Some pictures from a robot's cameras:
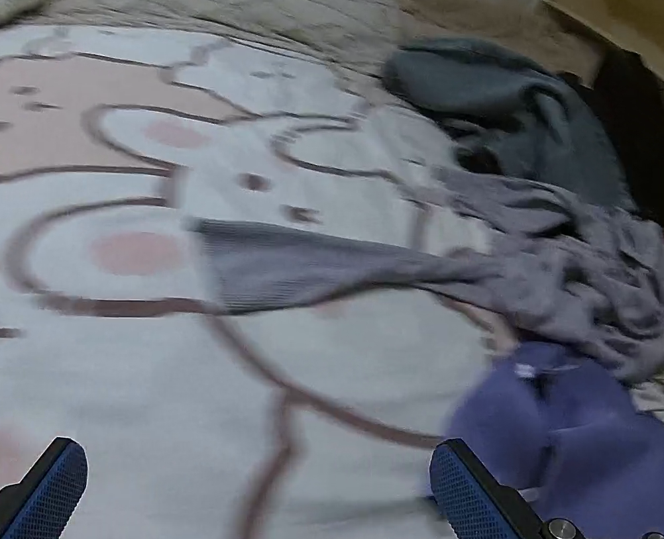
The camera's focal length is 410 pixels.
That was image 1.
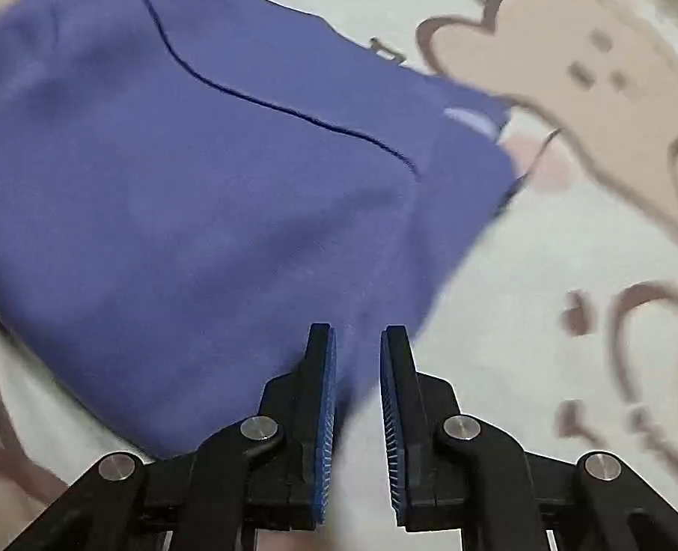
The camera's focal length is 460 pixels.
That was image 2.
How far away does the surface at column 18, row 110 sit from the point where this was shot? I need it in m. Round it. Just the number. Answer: 0.12
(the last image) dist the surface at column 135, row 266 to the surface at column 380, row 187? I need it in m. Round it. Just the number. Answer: 0.08
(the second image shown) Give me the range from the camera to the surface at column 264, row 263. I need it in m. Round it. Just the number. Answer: 0.14
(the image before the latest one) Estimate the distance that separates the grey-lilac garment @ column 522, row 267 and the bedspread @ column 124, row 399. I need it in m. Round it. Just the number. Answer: 0.32
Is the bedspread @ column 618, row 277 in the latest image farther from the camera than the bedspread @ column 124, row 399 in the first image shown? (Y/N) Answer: Y.
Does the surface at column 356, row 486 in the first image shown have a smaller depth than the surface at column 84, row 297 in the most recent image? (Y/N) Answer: N.
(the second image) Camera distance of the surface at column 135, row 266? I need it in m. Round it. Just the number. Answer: 0.13
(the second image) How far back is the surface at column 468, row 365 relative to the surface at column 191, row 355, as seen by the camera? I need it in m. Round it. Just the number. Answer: 0.05
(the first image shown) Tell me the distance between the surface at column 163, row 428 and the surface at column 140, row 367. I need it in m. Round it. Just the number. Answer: 0.04
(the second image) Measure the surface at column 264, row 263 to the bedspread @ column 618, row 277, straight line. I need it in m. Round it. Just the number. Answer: 0.19
